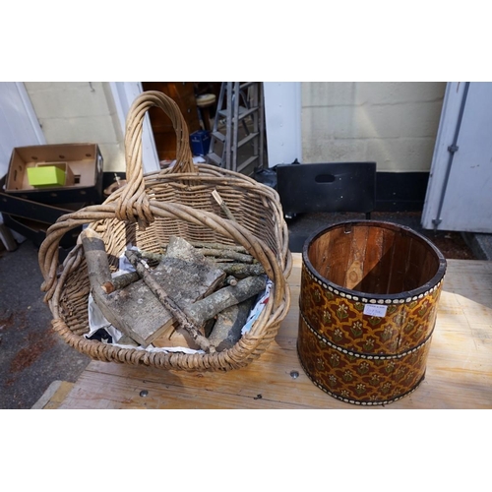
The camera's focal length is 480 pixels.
camera-to-cardboard box at (62, 157) distance: 2.2m
the cardboard box at (62, 157) maximum length: 0.4m
distance between the cardboard box at (62, 157) and the pile of logs at (177, 293): 1.4m
